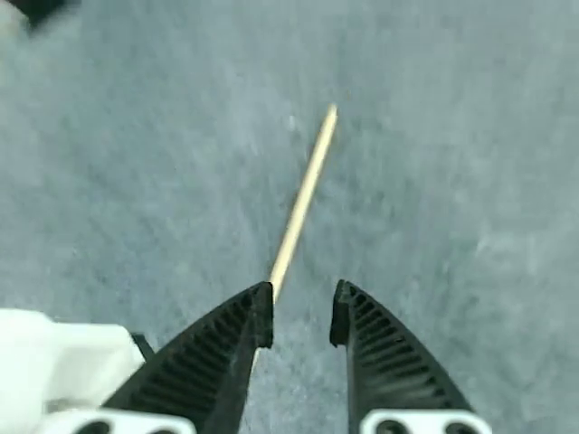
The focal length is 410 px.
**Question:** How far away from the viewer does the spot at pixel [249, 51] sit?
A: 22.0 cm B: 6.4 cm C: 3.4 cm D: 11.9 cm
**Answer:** A

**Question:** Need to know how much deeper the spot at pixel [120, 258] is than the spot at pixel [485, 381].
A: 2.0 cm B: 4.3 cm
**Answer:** B

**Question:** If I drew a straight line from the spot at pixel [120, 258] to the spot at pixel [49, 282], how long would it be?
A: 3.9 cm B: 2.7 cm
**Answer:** A

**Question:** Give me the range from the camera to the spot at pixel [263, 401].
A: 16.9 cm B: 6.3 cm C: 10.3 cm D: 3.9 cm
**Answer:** A

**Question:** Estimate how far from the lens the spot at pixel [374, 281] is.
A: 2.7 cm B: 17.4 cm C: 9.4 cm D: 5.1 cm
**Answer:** B

